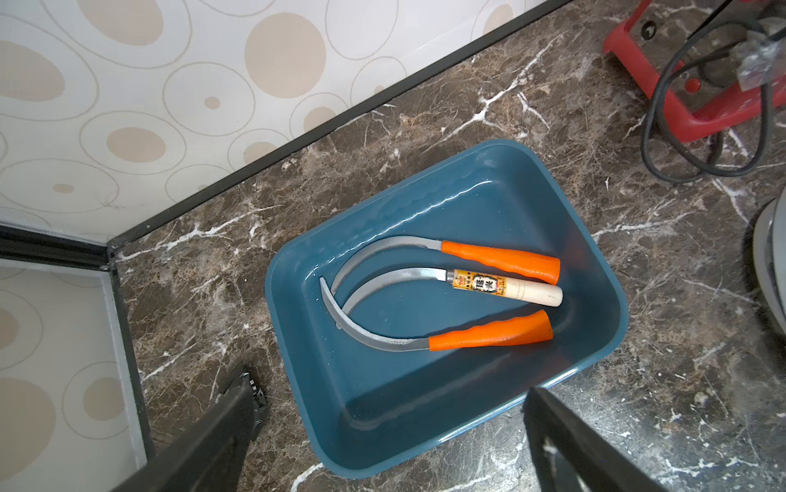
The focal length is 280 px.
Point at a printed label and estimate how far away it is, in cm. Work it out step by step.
Pixel: (470, 281)
Endpoints: (453, 278), (505, 286)
Apparent size = sqrt((505 - 453)^2 + (286 - 278)^2) = 53 px
True size ≈ 6.2 cm
Distance = focal length * true size / apparent size = 280 * 6.2 / 53 = 32.8 cm
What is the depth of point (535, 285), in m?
0.329
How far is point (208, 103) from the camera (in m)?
0.359
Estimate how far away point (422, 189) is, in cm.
35.5
